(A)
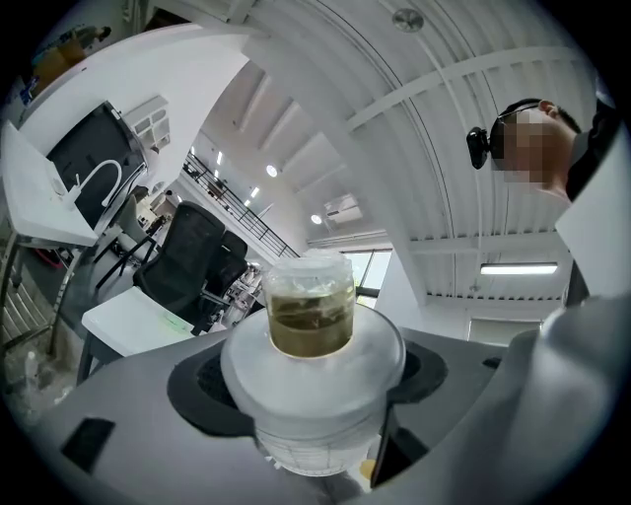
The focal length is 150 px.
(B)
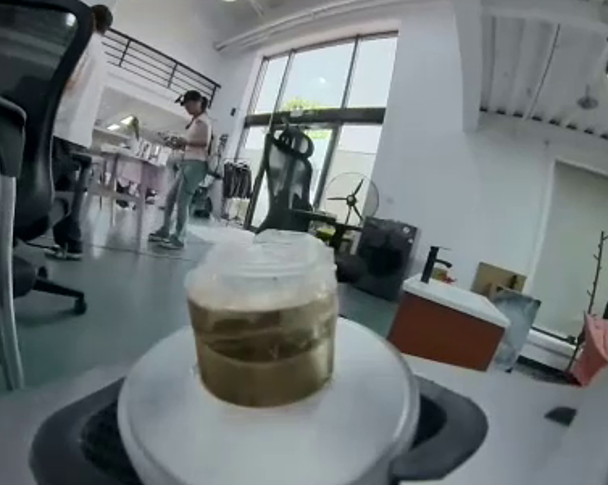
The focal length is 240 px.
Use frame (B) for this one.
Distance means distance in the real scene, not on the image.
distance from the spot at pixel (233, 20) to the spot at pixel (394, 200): 5.6 m
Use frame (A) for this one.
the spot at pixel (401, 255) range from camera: 2.1 m
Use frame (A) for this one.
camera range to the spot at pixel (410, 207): 1.6 m
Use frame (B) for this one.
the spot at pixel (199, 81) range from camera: 4.7 m
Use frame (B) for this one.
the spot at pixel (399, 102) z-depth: 3.2 m
